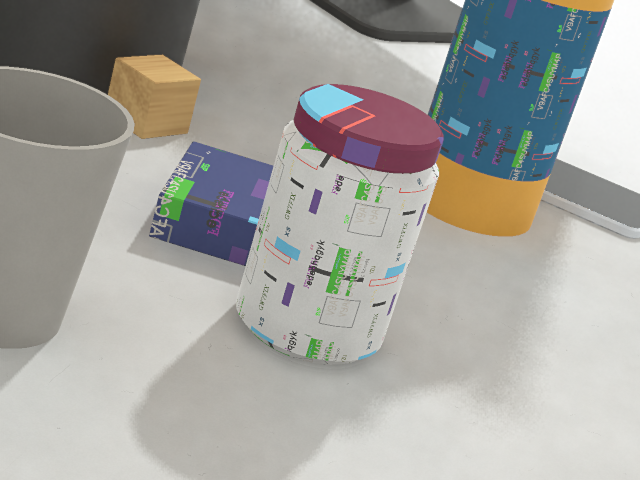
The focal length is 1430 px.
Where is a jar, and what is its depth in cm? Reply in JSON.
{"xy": [339, 223], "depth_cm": 66.9}
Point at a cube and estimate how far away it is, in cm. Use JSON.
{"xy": [155, 94], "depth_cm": 88.9}
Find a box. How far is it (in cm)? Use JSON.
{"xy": [212, 203], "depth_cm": 77.7}
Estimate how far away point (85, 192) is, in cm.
61.4
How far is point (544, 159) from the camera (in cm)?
90.2
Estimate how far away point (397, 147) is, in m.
0.658
